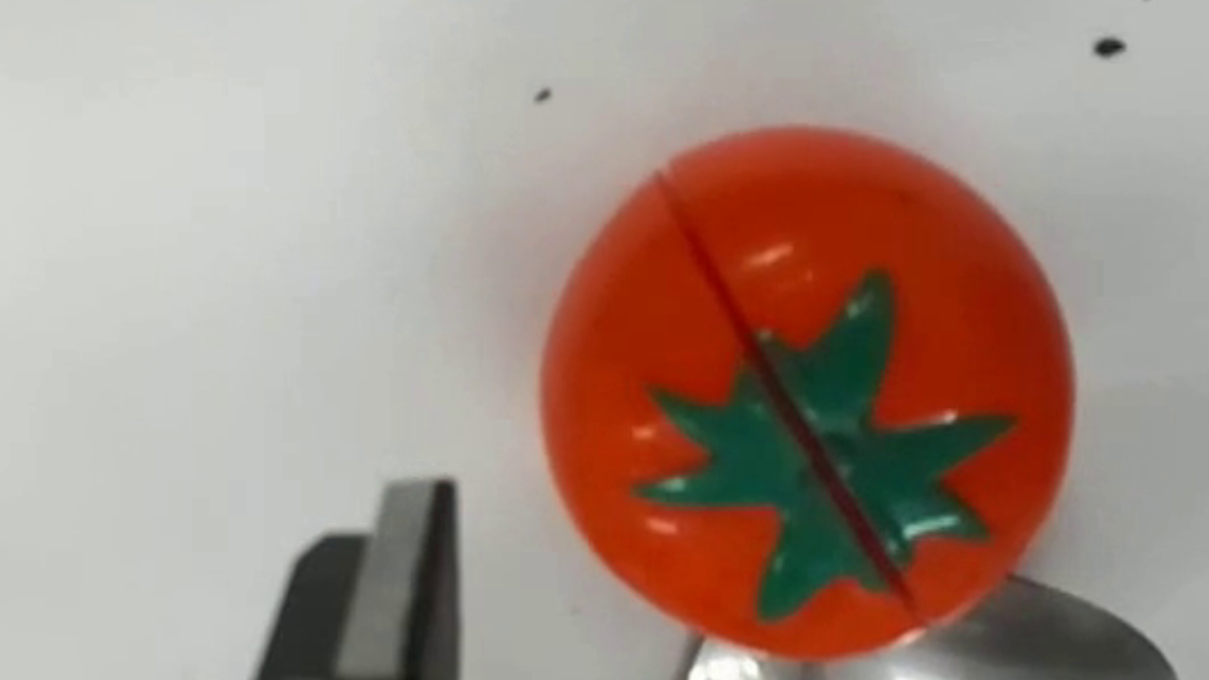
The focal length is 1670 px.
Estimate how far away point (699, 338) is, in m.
0.163
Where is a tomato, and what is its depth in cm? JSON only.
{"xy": [810, 343], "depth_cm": 16.3}
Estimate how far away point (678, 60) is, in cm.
20.2
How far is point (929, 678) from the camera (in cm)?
20.9
